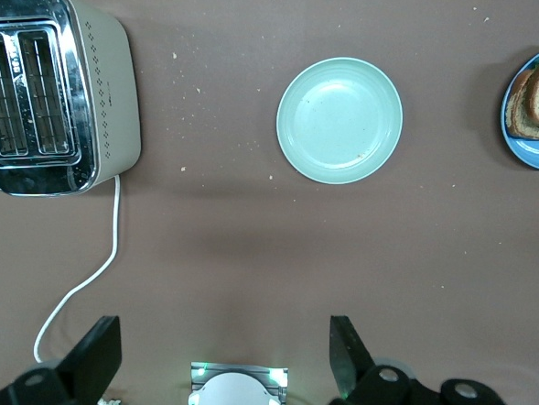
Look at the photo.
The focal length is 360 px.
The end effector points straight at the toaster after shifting 238 mm left and 193 mm up.
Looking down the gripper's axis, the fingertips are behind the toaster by 278 mm.
